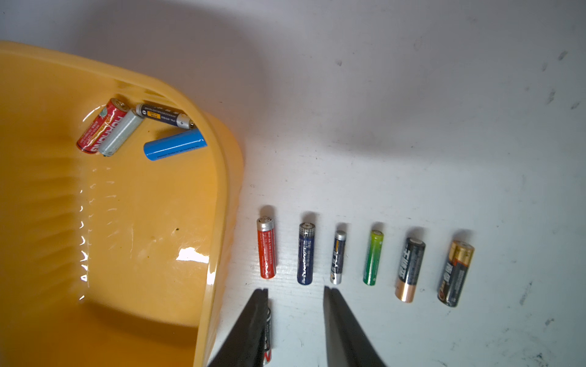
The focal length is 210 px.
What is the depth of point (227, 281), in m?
0.188
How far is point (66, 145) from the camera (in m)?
0.164
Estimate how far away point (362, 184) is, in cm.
16.4
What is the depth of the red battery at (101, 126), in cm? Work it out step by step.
True size ≈ 4.9 cm
Edge pixels: (83, 151), (121, 101)
Size in pixels = √((121 − 83)² + (151 − 101)²) = 63 px
Distance = focal length × true size / size in pixels = 210 × 4.9 / 63 = 16.3 cm
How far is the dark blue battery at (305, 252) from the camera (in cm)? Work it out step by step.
True size ≈ 4.9 cm
Edge pixels: (304, 284), (307, 222)
Size in pixels = √((307 − 304)² + (284 − 222)²) = 62 px
Distance = focal length × true size / size in pixels = 210 × 4.9 / 62 = 16.6 cm
